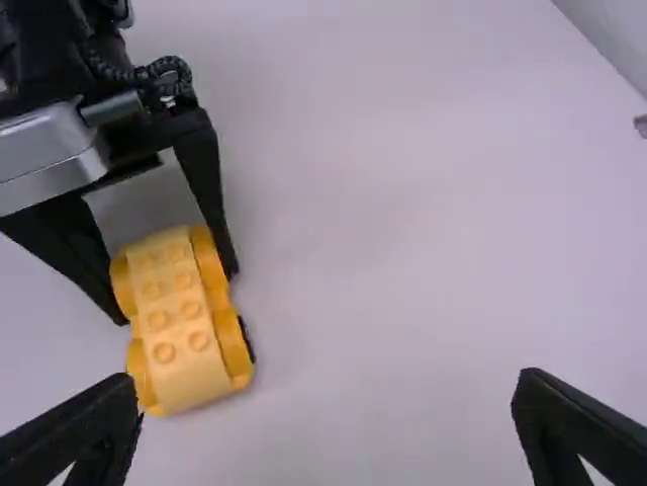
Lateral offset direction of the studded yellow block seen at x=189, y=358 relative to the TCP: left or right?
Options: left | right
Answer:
left
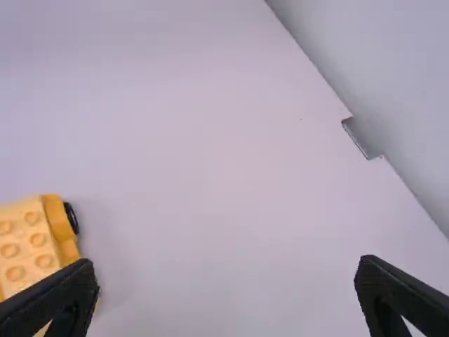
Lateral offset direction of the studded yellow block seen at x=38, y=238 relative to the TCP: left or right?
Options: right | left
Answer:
left
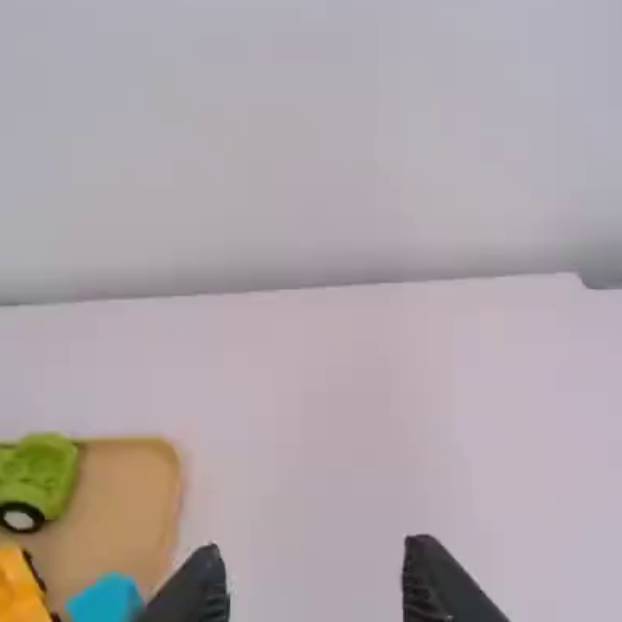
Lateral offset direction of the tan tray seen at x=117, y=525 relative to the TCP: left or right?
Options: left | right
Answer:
left
